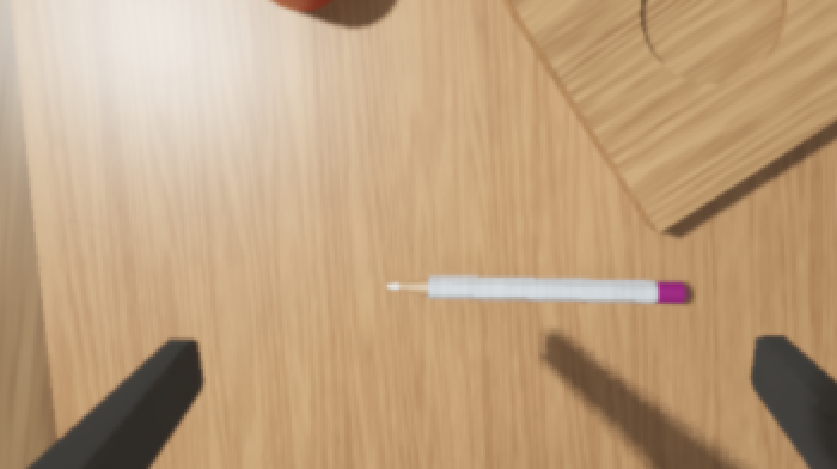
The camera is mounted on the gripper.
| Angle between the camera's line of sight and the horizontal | 80 degrees |
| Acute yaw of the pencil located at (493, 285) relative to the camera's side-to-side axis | 0 degrees |
